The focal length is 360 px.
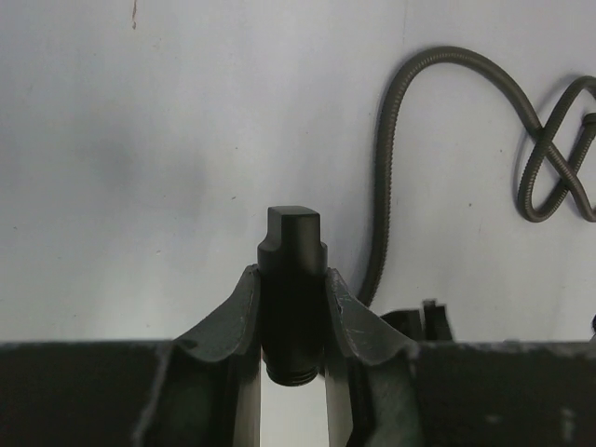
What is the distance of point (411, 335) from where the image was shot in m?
0.241

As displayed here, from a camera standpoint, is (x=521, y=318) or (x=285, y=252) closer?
(x=285, y=252)

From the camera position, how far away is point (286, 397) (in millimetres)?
292

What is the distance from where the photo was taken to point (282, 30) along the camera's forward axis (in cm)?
23.9

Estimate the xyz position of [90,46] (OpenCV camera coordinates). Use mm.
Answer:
(-109, -94, 187)

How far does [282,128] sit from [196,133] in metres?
0.060

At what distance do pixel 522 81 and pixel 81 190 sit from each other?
0.427 metres

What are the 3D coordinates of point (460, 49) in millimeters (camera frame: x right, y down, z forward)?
(141, -156, 318)

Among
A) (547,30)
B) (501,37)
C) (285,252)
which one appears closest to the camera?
(285,252)

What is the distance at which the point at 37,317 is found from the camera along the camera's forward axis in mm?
195

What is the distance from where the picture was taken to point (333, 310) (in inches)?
3.97

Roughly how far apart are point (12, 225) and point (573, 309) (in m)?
0.676

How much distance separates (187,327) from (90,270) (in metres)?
0.070

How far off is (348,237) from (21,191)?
0.215 meters

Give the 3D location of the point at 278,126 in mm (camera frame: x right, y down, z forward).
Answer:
(-15, -69, 249)

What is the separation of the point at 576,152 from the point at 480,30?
0.783 feet

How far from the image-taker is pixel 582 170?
1.606ft

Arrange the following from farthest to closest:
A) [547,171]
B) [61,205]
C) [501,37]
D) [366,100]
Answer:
[547,171] → [501,37] → [366,100] → [61,205]

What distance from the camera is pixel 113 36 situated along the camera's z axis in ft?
0.627

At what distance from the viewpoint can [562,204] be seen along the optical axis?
472mm

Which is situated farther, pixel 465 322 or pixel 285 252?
pixel 465 322

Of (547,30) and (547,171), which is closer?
(547,30)

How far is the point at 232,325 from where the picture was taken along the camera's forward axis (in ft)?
0.299
